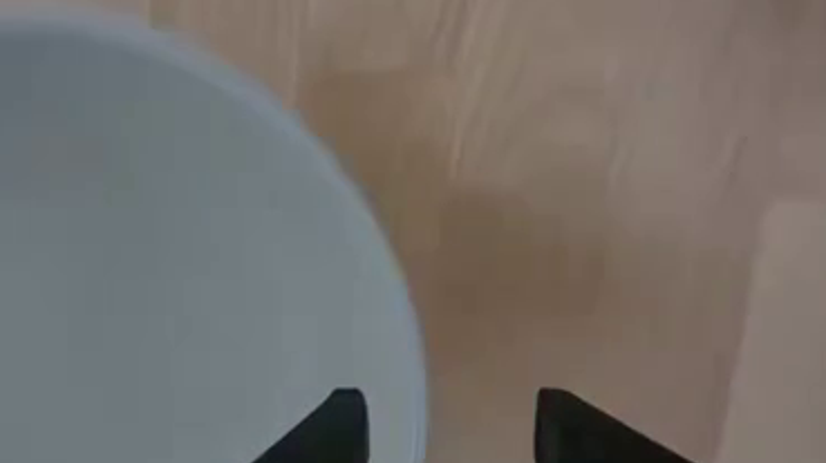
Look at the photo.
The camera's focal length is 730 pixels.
Operator: Along the viewing direction, how far away is the white bowl at (48, 280), in millimetres?
Robot: 200 millimetres
Operator: Do you need to move left to be aligned with the white bowl at (48, 280)? Return a boolean.
Robot: true
